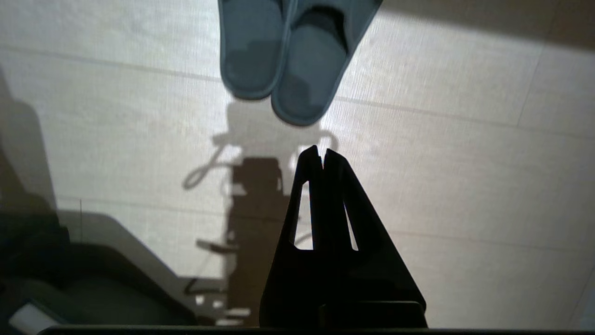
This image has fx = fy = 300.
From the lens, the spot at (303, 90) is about 0.396 m away.
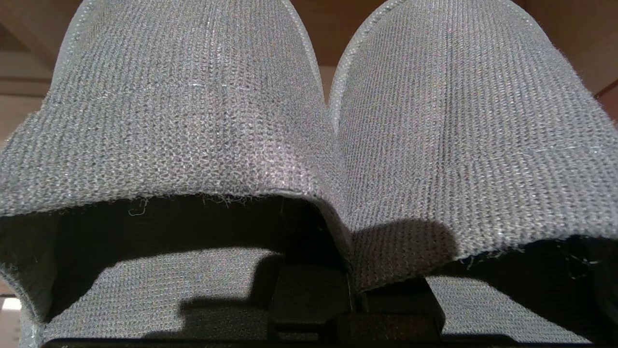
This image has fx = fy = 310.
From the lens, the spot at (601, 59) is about 0.663 m away.
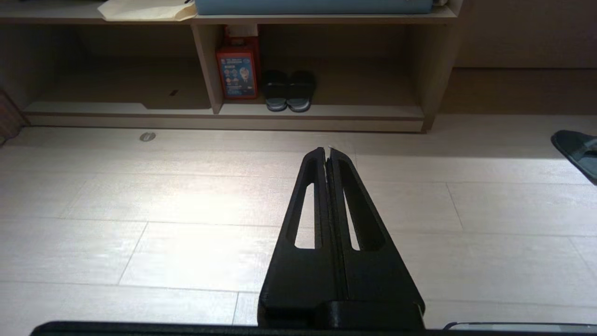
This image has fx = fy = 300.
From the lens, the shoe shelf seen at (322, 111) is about 1.162 m away.
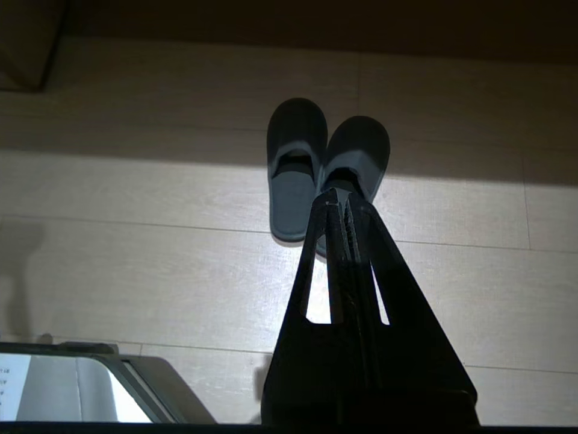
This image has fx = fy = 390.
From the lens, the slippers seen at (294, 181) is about 0.676 m away.
